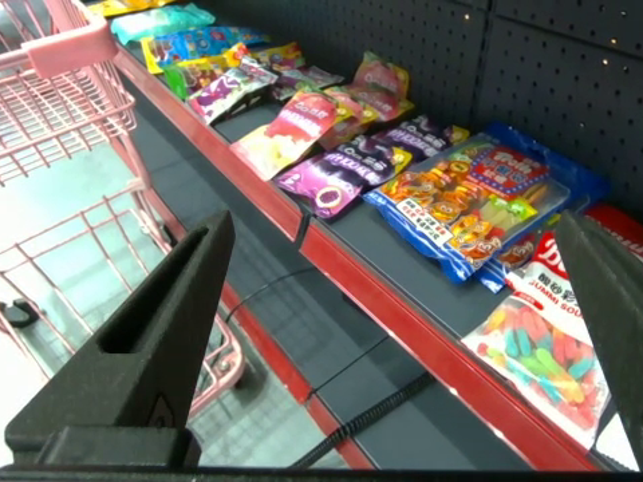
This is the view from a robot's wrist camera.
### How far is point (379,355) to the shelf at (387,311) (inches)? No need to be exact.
17 inches.

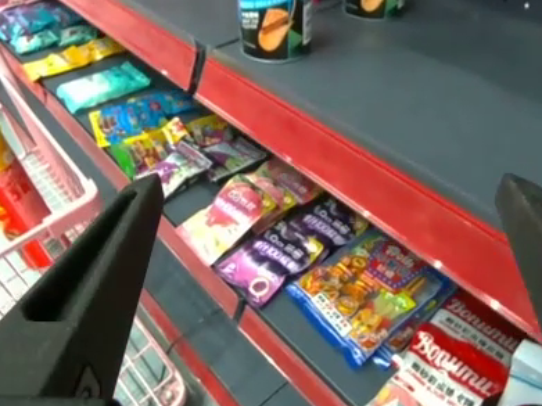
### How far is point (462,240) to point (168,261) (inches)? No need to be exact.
44 inches.

